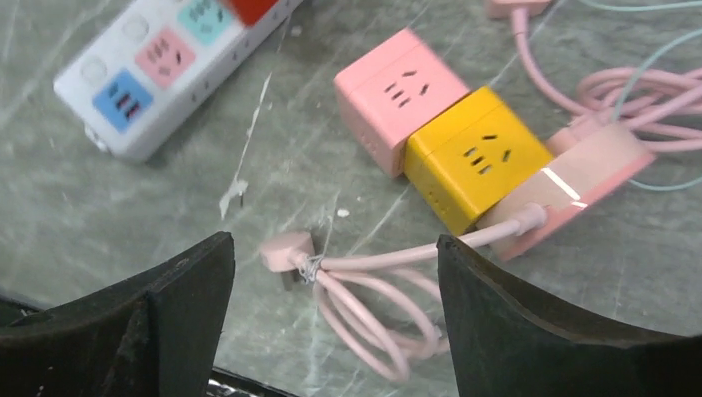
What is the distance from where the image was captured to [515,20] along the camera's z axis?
30.0 centimetres

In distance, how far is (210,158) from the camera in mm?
326

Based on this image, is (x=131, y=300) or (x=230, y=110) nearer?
(x=131, y=300)

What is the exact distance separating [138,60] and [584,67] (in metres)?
0.321

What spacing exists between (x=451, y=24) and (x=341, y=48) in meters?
0.084

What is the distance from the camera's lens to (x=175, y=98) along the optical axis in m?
0.299

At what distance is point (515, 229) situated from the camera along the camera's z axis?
0.210 meters

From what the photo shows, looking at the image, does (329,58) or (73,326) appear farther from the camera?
(329,58)

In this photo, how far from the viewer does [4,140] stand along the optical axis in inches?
13.30

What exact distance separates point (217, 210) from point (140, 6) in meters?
0.156

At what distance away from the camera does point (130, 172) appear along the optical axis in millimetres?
329

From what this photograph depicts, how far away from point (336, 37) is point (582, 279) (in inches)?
9.84

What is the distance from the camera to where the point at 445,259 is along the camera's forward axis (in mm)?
135

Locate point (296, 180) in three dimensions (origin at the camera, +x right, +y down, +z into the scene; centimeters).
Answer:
(-4.0, -1.3, 32.1)

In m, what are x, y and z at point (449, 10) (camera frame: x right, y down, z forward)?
(0.074, -0.141, 0.322)

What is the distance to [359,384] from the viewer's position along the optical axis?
309mm

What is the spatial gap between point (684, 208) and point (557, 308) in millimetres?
292

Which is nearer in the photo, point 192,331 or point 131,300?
point 131,300

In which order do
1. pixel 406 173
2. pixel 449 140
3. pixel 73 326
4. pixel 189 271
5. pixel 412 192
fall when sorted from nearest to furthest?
1. pixel 73 326
2. pixel 189 271
3. pixel 449 140
4. pixel 406 173
5. pixel 412 192

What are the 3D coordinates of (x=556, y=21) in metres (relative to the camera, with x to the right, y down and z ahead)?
(0.152, -0.131, 0.316)

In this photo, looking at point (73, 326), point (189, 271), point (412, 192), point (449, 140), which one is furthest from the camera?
point (412, 192)

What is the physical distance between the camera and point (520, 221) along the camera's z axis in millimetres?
211

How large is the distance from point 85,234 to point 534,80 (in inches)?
13.71
